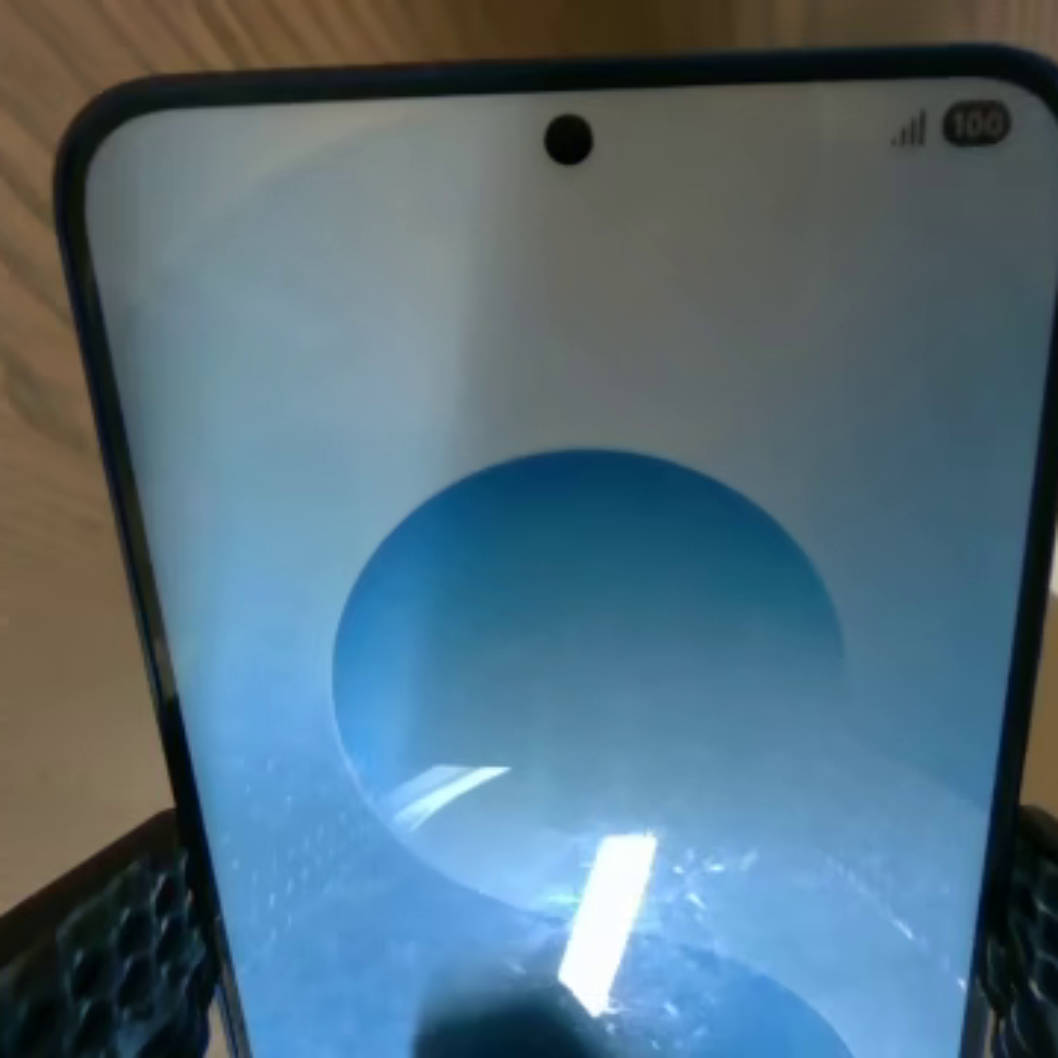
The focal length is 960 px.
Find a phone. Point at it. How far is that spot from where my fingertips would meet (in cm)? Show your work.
Where the fingertips would meet: at (571, 868), depth: about 9.5 cm
Phone: at (583, 339), depth: about 7.2 cm
Ahead = object depth - fingertip depth = 7.2 - 9.5 = -2.3 cm
Right of the fingertips: about 0.1 cm
Down from the fingertips: about -4.8 cm
Straight-line distance = sqrt(ahead^2 + right^2 + down^2) = sqrt((-2.3)^2 + 0.1^2 + (-4.8)^2) = 5.3 cm
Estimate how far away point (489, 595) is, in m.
0.079
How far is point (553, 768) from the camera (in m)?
0.084
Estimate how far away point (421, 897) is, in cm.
8.9
